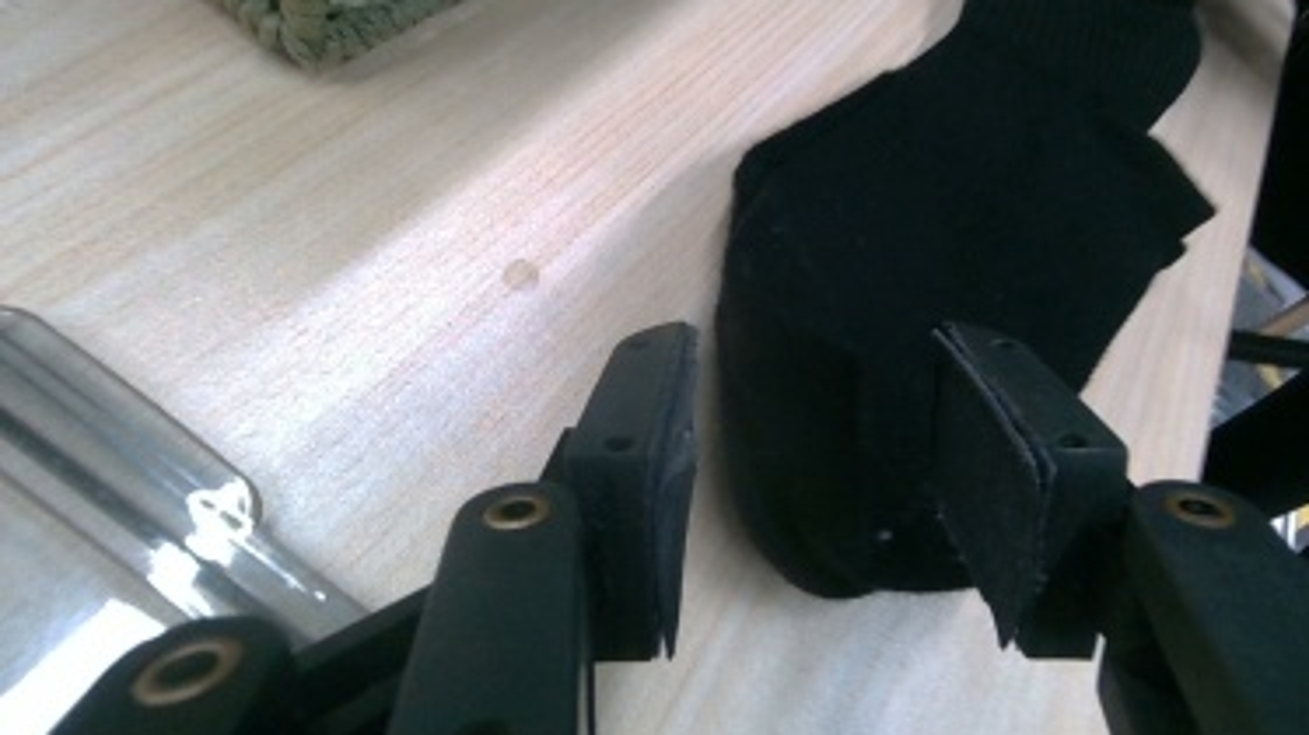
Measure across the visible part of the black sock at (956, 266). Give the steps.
Real size ≈ 9.9 cm
Edge pixels: (764, 142), (1099, 359)
Apparent size = √((1099 - 764)² + (359 - 142)²) = 399 px
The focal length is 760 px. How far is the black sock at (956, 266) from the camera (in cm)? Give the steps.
Depth = focal length · real size / apparent size = 760 · 9.9 / 399 = 18.9 cm
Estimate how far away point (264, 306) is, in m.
0.113
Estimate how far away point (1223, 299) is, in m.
0.230
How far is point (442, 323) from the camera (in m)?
0.124
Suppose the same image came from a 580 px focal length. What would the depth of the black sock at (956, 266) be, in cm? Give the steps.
Depth = focal length · real size / apparent size = 580 · 9.9 / 399 = 14.4 cm
